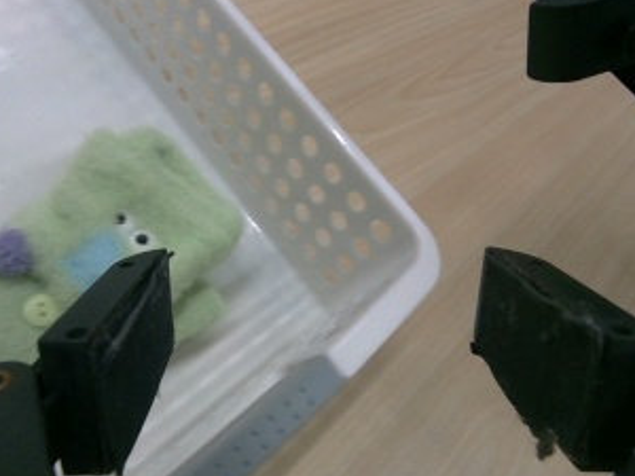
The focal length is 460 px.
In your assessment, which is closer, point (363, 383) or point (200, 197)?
point (200, 197)

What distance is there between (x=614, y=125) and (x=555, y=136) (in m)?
0.089

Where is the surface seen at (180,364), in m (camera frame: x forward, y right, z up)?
(0.199, -0.060, -0.056)

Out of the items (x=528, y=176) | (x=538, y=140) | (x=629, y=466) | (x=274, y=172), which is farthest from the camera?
(x=538, y=140)

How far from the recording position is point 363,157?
17.8 cm

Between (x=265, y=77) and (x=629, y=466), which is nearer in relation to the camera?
(x=629, y=466)

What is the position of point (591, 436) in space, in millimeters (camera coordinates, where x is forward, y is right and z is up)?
(68, 40, -29)

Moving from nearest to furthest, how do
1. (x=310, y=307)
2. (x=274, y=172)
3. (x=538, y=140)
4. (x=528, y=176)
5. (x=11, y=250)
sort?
(x=11, y=250)
(x=274, y=172)
(x=310, y=307)
(x=528, y=176)
(x=538, y=140)

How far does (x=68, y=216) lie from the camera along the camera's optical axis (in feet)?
0.520

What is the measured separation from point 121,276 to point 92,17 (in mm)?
246

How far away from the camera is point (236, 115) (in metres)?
0.212

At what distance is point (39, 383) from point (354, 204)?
139mm

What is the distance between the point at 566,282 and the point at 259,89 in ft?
0.488

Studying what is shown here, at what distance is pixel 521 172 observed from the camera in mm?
356

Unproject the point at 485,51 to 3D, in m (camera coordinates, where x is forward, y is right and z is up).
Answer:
(0.415, 0.148, 0.165)

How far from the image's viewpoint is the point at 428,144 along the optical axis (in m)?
0.329

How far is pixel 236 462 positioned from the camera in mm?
116

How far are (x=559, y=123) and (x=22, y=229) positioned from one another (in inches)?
16.22

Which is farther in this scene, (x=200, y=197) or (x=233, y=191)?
(x=233, y=191)

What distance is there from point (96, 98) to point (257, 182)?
4.03 inches

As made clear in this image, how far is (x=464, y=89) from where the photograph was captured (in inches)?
14.81

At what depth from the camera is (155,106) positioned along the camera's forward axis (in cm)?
25.4

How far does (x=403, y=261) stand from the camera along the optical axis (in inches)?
6.93
